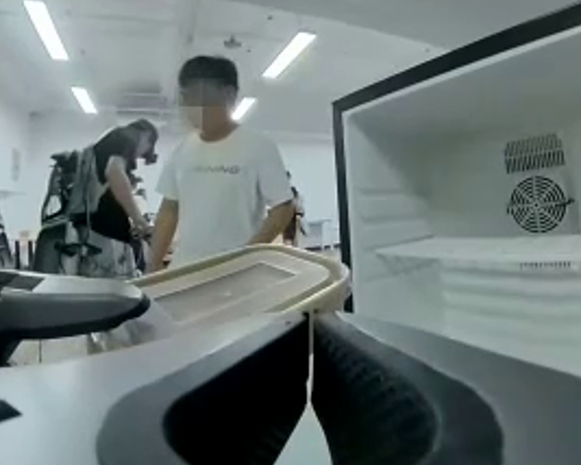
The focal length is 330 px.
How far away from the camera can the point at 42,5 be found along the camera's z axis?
186.7cm

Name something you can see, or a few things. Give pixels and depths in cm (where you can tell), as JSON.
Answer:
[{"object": "container", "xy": [233, 283]}, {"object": "fridge", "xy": [573, 224], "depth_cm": 35.9}]

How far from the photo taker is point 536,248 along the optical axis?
1.043 ft

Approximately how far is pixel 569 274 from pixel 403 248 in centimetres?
24.0

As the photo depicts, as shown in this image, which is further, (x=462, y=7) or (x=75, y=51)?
(x=75, y=51)

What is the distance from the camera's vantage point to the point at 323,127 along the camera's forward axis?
4.457 meters

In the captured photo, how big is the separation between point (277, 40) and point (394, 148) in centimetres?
327.8

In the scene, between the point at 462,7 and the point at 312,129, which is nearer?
the point at 462,7

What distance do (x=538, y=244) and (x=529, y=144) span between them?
6.27 inches

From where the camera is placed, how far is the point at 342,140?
439mm

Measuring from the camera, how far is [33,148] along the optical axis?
3.924m

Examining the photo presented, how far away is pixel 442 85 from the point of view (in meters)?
0.307

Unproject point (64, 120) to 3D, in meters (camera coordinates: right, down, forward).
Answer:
(-3.295, -1.438, 4.062)

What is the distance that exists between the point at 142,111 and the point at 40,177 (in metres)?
1.731

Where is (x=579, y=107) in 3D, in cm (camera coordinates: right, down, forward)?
(38.7, -14.5, 32.2)

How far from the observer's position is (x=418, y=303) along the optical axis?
0.510 metres

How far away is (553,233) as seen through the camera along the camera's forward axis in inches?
14.98

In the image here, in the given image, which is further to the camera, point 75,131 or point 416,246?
point 75,131
